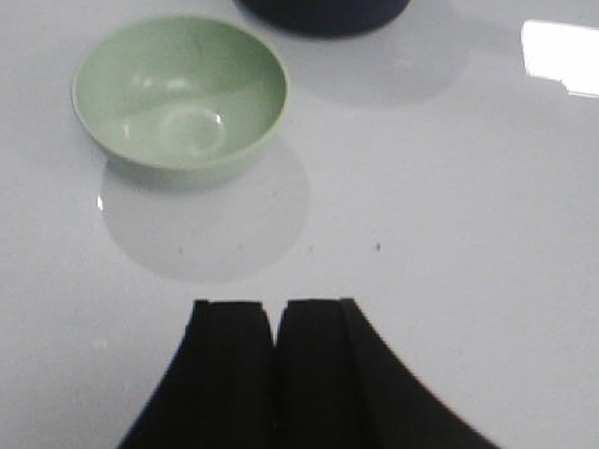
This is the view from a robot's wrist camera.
Quick one: the spot at (534,370) nearer the lens than the spot at (456,191)?
Yes.

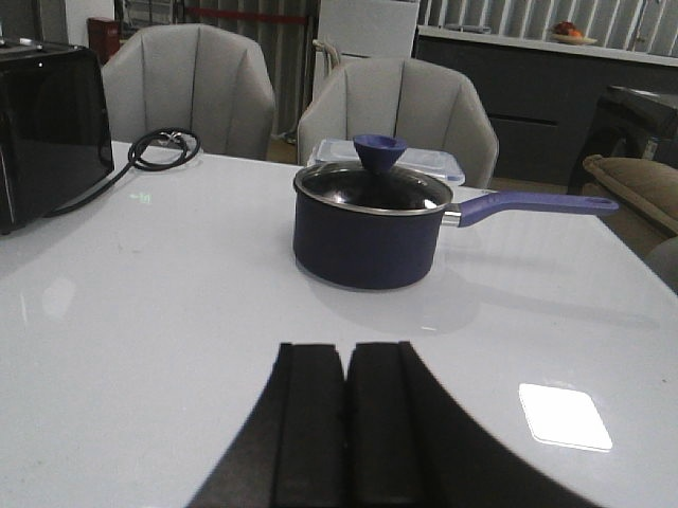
Quick one: the spot at (528,262) nearer the lens than the spot at (390,283)?
No.

